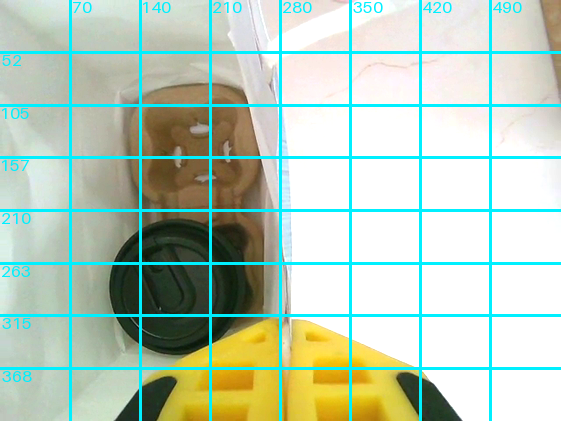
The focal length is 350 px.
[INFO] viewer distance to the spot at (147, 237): 9.7 in
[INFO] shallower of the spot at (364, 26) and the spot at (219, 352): The spot at (219, 352)
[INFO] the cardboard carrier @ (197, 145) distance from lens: 12.8 in
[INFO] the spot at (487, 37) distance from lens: 13.9 in
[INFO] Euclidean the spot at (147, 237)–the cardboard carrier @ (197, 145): 4.4 in
